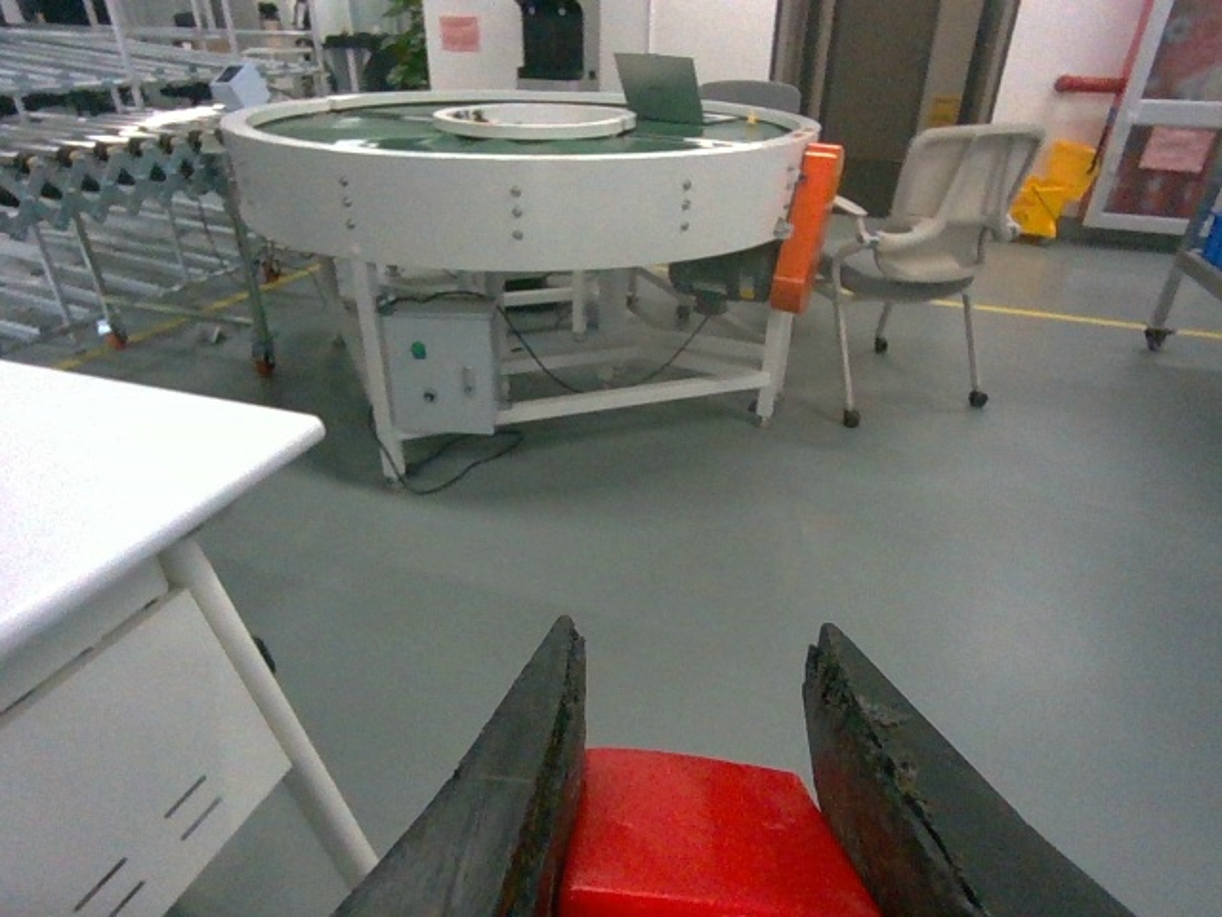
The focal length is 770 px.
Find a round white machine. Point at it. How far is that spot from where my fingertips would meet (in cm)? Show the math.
Where the fingertips would meet: pixel (689, 653), depth ~ 10.1 cm
Round white machine: pixel (346, 176), depth ~ 162.9 cm
Forward = object depth - fingertip depth = 162.9 - 10.1 = 152.8 cm
Right of the fingertips ~ -59.2 cm
Down from the fingertips ~ -66.9 cm
Distance = sqrt(forward**2 + right**2 + down**2) = sqrt(152.8**2 + (-59.2)**2 + (-66.9)**2) = 177.0 cm
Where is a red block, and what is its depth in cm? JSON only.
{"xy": [680, 835], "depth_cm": 7.9}
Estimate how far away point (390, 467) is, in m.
2.02
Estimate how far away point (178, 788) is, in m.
0.75
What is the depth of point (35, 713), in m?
0.63
